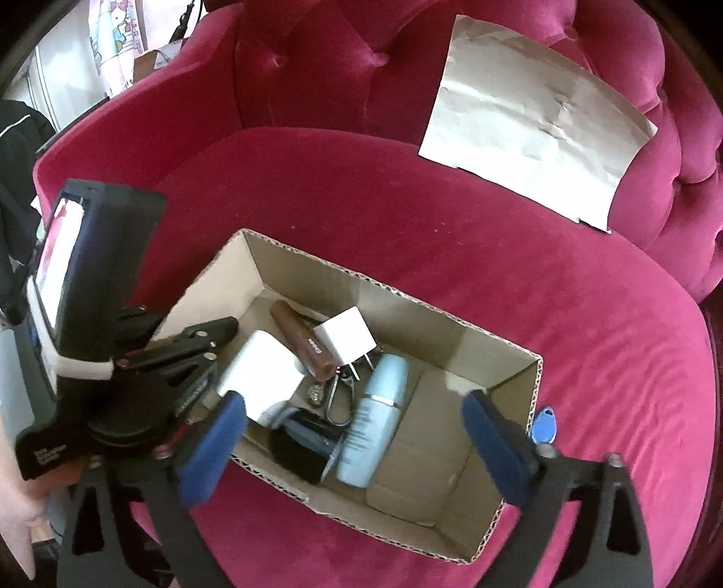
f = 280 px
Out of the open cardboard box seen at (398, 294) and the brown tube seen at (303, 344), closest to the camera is the open cardboard box.
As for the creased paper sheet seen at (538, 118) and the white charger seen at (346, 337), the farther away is the creased paper sheet.
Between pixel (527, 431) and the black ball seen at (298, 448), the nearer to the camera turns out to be pixel (527, 431).
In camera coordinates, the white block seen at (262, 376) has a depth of 164 mm.
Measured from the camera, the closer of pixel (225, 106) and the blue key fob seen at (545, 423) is the blue key fob seen at (545, 423).
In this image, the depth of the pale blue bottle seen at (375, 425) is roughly 157 mm.
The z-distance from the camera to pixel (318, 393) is 185 mm.
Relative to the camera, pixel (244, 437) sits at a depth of 171 mm.
